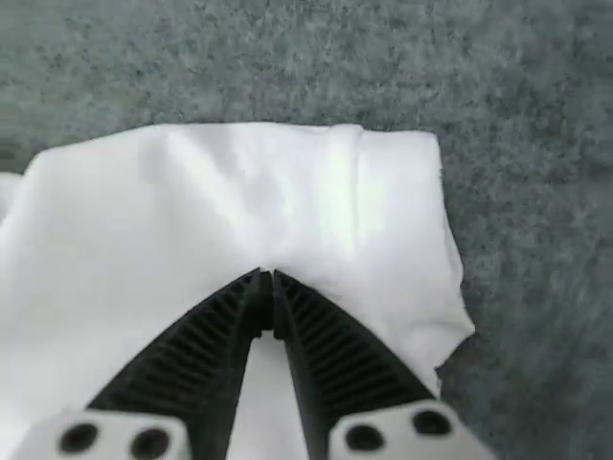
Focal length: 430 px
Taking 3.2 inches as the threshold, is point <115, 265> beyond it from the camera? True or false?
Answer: true
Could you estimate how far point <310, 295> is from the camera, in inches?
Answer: 4.4 inches
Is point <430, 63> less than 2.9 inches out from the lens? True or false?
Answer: false
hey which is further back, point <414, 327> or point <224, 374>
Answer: point <414, 327>
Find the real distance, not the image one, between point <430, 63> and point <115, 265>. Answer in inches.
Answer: 4.2 inches
